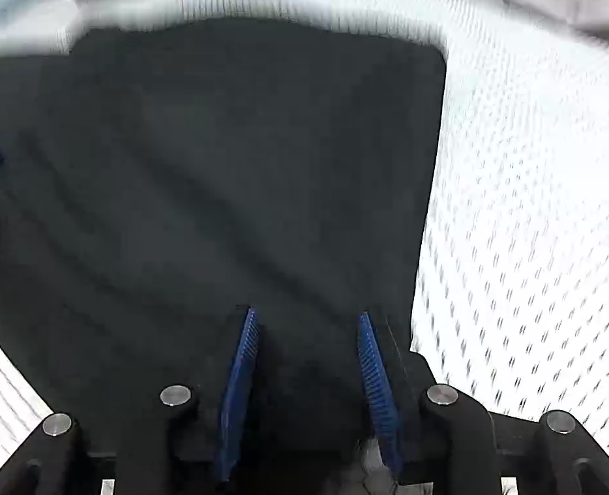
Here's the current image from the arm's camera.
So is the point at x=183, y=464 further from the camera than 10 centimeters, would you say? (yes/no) no
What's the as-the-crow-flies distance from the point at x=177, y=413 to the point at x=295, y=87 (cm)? 18.3 centimeters
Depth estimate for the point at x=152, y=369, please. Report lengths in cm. 12.6 centimeters
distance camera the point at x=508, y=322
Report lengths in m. 0.150 meters
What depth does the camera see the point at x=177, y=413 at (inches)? 2.8 inches
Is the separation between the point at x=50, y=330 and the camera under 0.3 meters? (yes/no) yes
